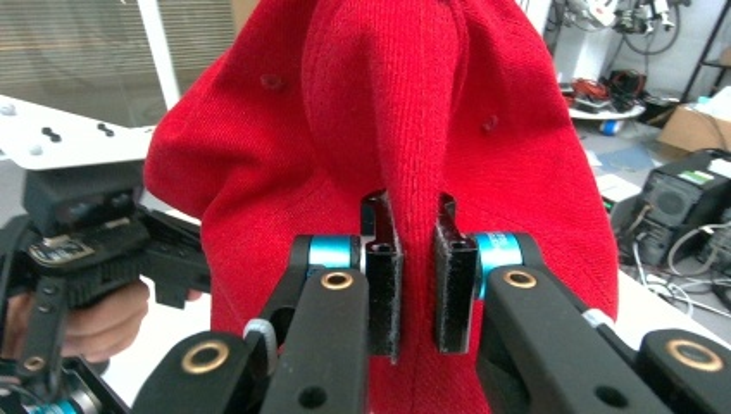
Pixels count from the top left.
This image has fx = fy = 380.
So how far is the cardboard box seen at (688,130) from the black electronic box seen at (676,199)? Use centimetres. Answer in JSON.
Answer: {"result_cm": 112.1}
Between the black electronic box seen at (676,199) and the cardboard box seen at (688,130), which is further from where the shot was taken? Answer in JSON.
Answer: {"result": "cardboard box"}
